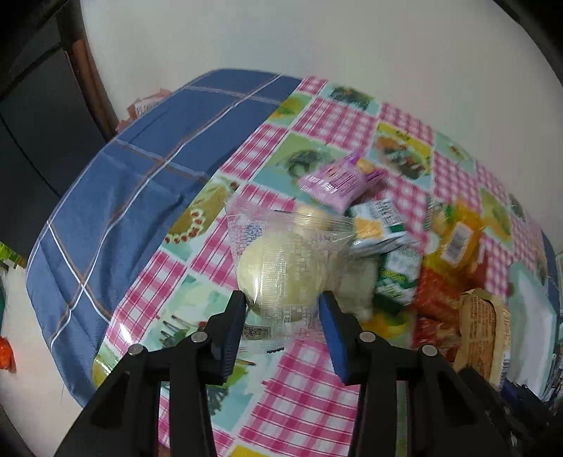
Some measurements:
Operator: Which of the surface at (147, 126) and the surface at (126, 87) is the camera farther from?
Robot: the surface at (126, 87)
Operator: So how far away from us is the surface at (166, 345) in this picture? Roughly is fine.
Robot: 17 cm
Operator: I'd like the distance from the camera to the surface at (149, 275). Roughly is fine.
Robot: 20 cm
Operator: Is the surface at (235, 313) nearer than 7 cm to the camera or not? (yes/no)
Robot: no
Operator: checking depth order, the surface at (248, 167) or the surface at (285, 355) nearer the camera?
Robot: the surface at (285, 355)
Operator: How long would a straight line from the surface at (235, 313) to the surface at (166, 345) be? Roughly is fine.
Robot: 13 cm
